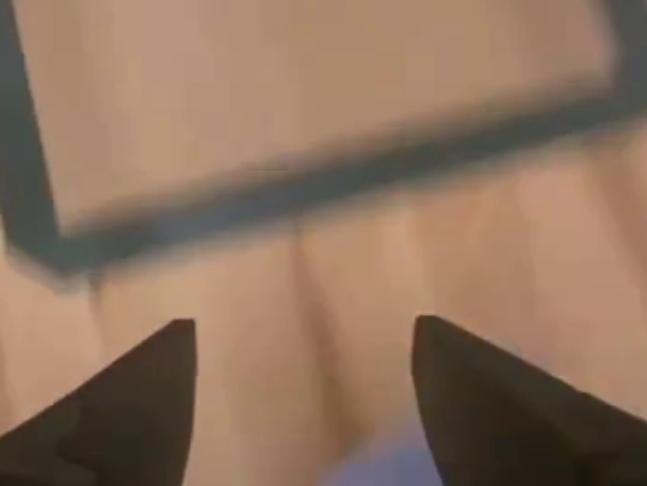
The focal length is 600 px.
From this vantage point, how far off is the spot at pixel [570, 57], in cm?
approx. 25.9 centimeters

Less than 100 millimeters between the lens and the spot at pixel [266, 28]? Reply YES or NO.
NO

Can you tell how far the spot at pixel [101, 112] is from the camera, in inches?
approx. 9.9 inches

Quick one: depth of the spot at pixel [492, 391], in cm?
approx. 8.1 centimeters

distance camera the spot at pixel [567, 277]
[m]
approx. 0.248 meters

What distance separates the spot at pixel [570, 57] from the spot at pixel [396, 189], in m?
approx. 0.091 meters

